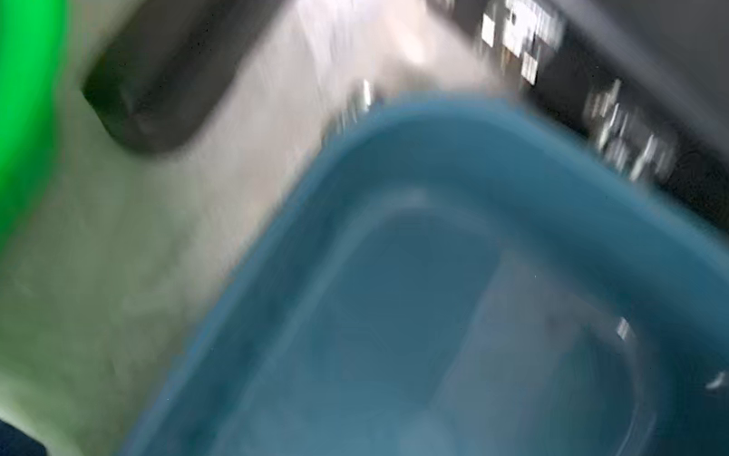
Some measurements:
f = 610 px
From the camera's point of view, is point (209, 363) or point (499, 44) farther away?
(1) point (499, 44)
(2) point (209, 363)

1

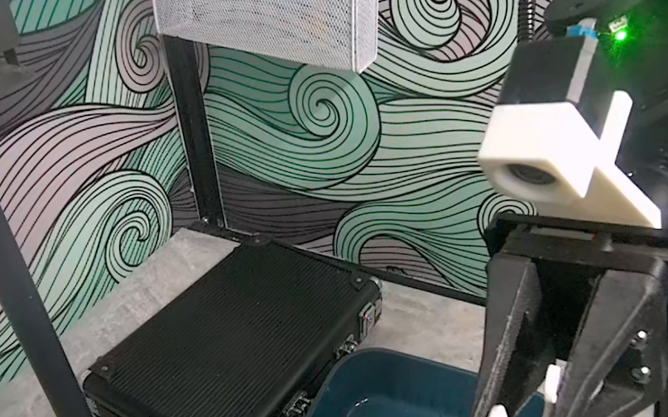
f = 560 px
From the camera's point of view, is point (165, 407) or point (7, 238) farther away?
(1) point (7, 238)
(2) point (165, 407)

2

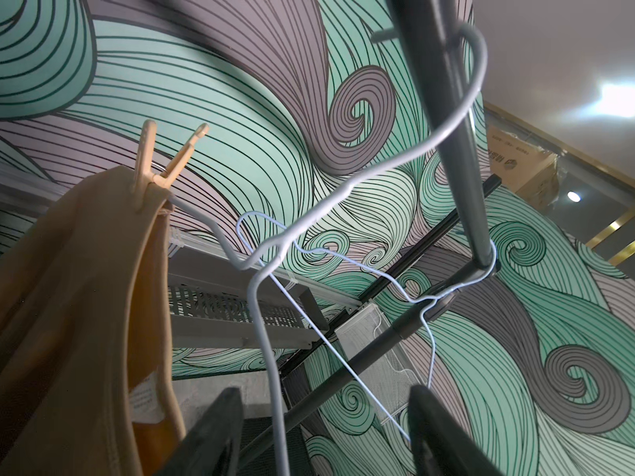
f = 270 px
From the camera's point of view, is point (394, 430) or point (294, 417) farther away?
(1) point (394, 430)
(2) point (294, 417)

1

